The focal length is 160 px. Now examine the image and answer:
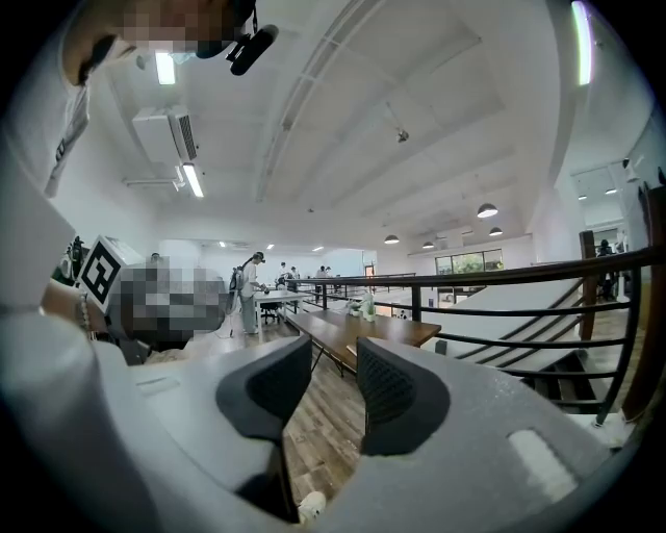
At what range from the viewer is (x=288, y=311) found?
12.021 feet

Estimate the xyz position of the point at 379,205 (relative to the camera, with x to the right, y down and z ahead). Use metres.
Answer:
(1.506, -1.794, 4.872)

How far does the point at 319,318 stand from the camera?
118.0 centimetres

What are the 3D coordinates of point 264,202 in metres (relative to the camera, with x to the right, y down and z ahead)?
(-1.979, -1.687, 4.216)

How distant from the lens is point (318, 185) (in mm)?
3927

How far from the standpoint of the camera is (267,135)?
207.5cm

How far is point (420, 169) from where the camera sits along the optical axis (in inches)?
125.79

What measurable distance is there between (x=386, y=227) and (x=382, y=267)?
1565 mm

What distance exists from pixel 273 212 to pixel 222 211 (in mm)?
1440

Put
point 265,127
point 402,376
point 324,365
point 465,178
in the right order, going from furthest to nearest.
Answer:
1. point 465,178
2. point 265,127
3. point 324,365
4. point 402,376

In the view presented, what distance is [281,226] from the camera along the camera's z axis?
174.65 inches

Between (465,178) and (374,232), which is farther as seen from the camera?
(374,232)

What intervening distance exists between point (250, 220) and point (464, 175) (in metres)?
5.763

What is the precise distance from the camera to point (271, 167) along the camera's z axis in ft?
9.515

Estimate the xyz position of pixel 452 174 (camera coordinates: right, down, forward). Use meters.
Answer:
(2.949, -2.137, 3.069)

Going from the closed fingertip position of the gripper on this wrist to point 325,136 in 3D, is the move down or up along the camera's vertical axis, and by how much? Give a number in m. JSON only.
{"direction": "up", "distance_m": 2.309}

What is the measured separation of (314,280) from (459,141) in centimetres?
391.8

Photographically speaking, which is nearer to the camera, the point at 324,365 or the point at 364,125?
the point at 324,365

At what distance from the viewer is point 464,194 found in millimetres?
3548

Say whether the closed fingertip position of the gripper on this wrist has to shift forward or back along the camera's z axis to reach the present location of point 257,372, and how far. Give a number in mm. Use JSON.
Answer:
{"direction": "back", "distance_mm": 54}

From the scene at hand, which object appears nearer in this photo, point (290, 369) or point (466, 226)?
point (290, 369)

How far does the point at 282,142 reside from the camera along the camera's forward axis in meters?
2.299

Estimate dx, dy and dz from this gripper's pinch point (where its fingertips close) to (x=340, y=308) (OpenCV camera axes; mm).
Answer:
(82, 415, 1386)

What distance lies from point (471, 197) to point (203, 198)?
7650 mm

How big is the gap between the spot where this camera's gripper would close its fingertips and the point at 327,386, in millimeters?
1606

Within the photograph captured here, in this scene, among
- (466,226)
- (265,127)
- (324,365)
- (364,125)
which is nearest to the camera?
(324,365)

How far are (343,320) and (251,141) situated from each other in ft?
10.461
